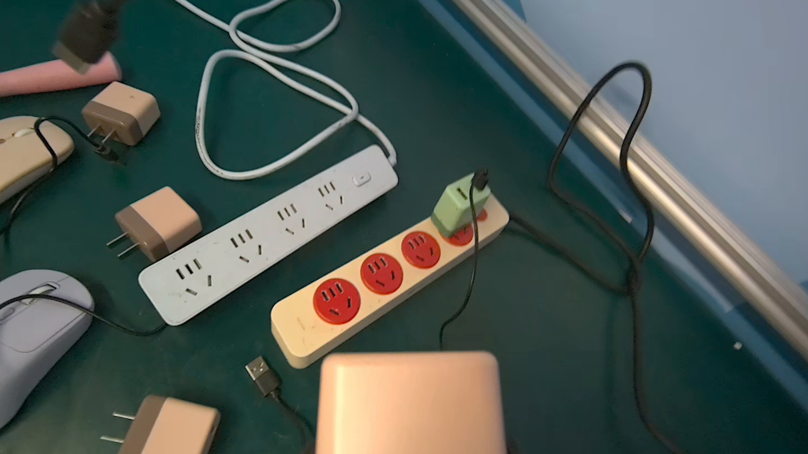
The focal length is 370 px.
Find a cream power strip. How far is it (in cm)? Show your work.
Pixel: (324, 313)
Opposite edges: (278, 343), (442, 237)
Size in pixels = sqrt((442 - 278)**2 + (343 - 237)**2) = 195 px
Actual size ~ 17.0 cm
Distance = focal length * actual size / size in pixels = 370 * 17.0 / 195 = 32.3 cm
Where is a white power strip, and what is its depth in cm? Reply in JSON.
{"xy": [194, 276], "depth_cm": 28.1}
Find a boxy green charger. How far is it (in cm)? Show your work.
Pixel: (450, 216)
Opposite edges: (432, 222), (487, 185)
Size in pixels = sqrt((487 - 432)**2 + (222 - 185)**2) = 66 px
Actual size ~ 6.0 cm
Distance = focal length * actual size / size in pixels = 370 * 6.0 / 66 = 33.6 cm
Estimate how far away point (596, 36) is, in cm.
44.8
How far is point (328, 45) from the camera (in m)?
0.52
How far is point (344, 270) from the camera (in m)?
0.32
